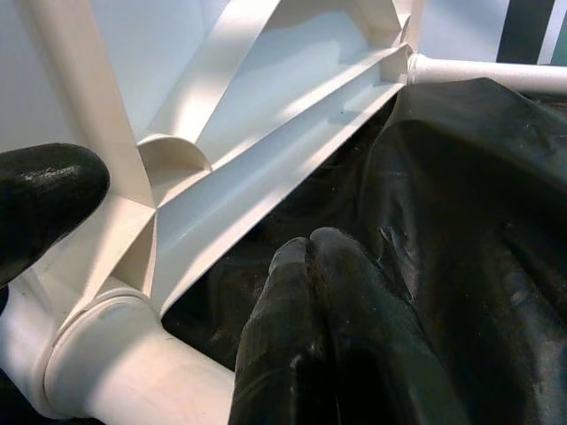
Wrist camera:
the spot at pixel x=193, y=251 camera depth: 214 mm
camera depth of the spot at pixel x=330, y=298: 64 mm
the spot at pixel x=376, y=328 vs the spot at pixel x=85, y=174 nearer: the spot at pixel x=376, y=328
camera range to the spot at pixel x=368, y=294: 63 mm
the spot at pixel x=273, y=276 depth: 76 mm
